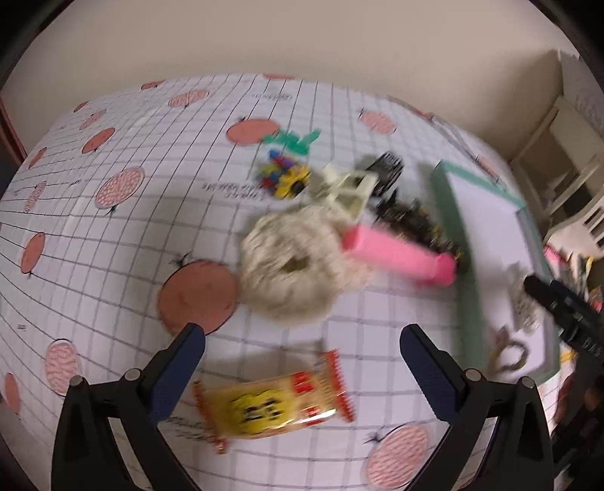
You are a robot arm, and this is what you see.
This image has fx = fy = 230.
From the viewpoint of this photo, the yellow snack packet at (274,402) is 12.1 centimeters away.
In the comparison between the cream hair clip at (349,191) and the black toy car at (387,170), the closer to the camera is the cream hair clip.
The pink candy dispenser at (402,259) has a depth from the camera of 16.0 centimeters.
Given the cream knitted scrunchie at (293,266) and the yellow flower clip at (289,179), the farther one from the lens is the yellow flower clip.
